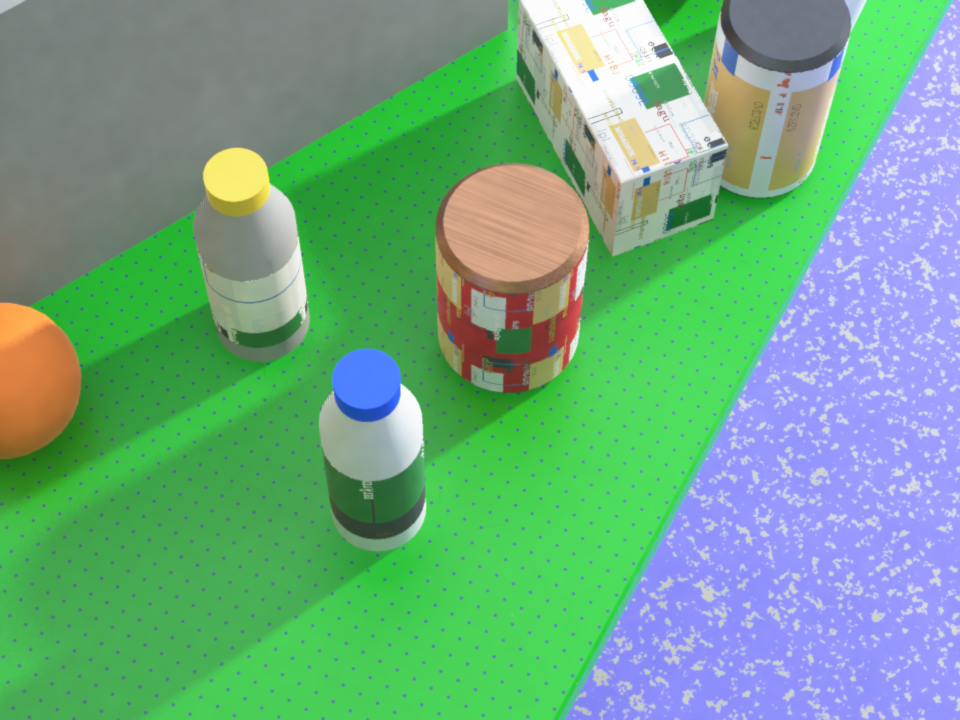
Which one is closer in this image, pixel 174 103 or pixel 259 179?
pixel 259 179

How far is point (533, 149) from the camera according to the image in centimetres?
108.7

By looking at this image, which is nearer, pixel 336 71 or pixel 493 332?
pixel 493 332

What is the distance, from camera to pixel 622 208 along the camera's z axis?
101.3 centimetres

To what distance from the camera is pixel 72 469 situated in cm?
99.2

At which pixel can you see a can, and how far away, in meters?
(774,88), 0.981 meters

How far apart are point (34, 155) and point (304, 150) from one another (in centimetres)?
18.6

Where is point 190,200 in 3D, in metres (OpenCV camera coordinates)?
(-0.157, -0.086, 1.057)

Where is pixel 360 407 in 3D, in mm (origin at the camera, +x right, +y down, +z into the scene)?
(-52, 21, 854)

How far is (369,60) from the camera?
1062mm

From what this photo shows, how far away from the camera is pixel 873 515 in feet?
6.12

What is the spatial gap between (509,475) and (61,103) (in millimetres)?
287

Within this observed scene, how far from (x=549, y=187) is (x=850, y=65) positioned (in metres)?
0.26

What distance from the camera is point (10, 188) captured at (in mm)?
951

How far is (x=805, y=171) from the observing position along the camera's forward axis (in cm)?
106.3

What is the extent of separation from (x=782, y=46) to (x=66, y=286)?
0.40 meters

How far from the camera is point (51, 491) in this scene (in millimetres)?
986

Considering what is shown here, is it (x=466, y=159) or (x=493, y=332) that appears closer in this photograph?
(x=493, y=332)
